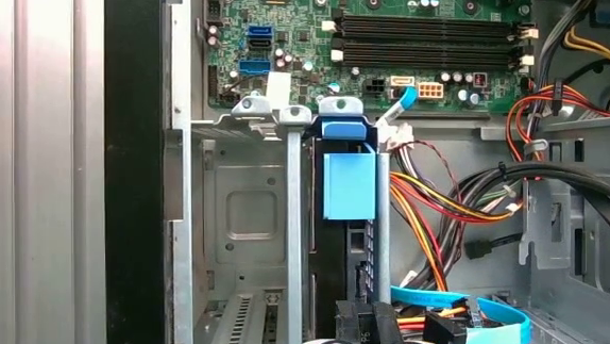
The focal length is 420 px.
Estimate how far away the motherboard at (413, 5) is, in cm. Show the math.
Physical size ≈ 24.7 cm
Endpoints: (205, 5), (529, 5)
Size in pixels = 529 - 205 = 324 px
Depth = focal length · physical size / size in pixels = 420 · 24.7 / 324 = 32.0 cm
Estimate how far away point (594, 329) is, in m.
0.27
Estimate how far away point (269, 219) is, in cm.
32.0
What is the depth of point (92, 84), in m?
0.31
